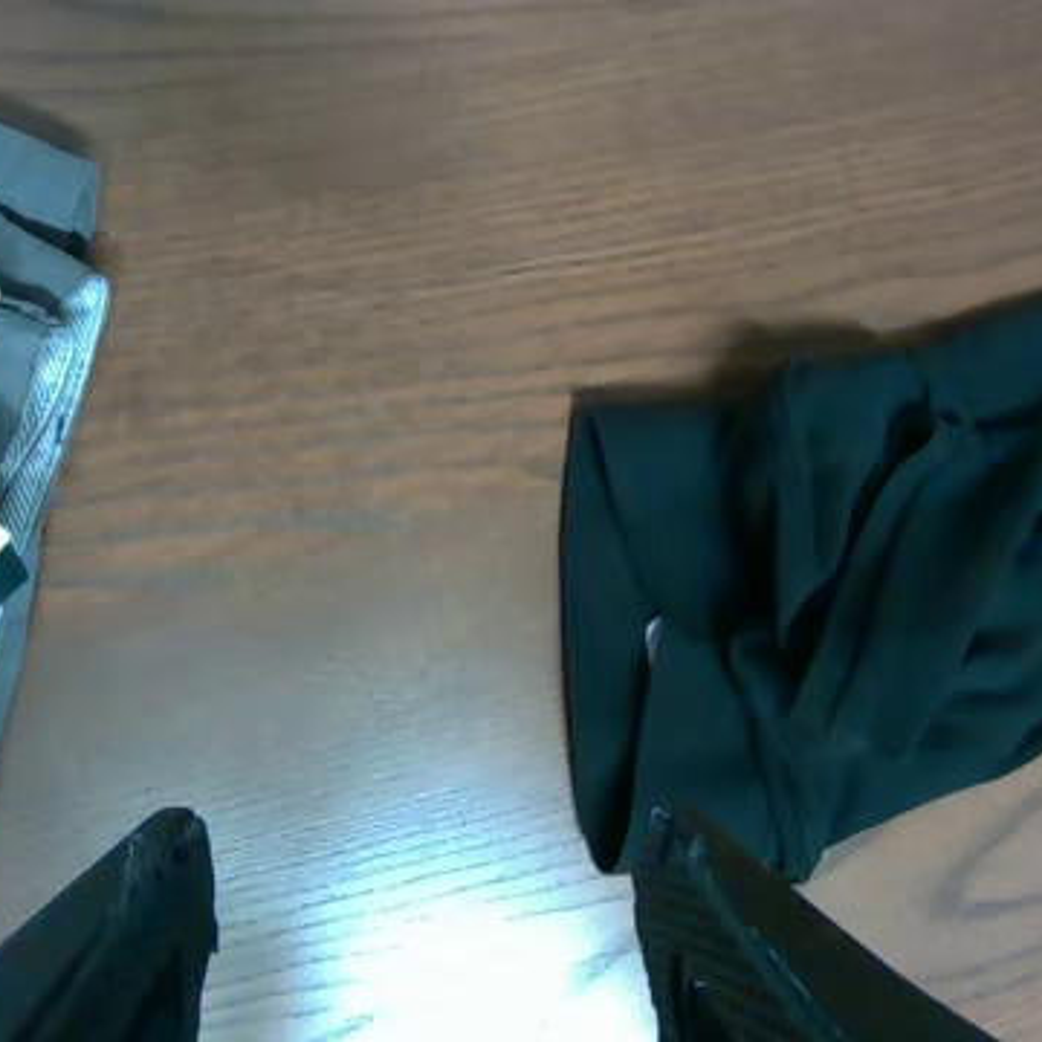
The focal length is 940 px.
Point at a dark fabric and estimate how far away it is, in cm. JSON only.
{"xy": [1002, 525], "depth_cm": 37.2}
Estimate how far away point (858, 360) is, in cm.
38.7
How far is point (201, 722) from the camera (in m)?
0.37
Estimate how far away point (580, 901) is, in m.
0.39
